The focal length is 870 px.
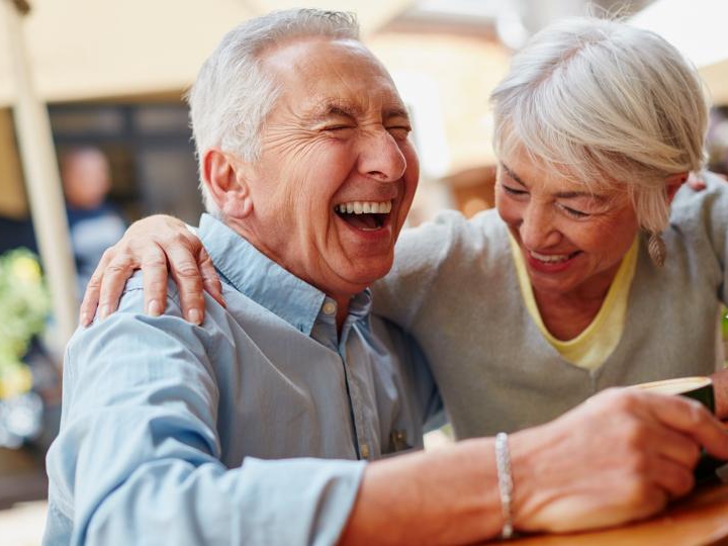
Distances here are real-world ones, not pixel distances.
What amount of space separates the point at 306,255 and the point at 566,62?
0.63m

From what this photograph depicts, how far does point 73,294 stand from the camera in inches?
110

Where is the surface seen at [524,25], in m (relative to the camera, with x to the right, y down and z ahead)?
(1.51, -2.33, 8.31)

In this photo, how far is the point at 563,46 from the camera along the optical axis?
5.58ft

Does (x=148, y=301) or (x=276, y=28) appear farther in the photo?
(x=276, y=28)

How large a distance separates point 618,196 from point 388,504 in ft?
3.27

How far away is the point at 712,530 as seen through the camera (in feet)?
2.85

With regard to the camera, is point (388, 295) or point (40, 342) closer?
point (388, 295)

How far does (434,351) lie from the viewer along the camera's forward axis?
6.18ft

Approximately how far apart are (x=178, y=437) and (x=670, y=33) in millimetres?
2343

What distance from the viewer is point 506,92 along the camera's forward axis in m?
1.73

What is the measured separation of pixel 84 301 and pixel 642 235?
1237 millimetres

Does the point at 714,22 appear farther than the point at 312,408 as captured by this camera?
Yes

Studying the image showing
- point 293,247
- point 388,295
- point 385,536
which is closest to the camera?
point 385,536

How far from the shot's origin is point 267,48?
1.51 metres

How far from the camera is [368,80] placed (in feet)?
5.00

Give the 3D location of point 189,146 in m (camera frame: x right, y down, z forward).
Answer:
(-1.60, -1.16, 7.93)

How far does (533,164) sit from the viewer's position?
65.3 inches

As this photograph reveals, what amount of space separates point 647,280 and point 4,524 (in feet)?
14.5

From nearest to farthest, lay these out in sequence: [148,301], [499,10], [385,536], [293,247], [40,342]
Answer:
[385,536] → [148,301] → [293,247] → [40,342] → [499,10]

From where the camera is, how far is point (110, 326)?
1130mm

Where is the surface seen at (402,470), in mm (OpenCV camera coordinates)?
(41, 207, 918)

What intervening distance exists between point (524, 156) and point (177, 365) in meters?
0.87
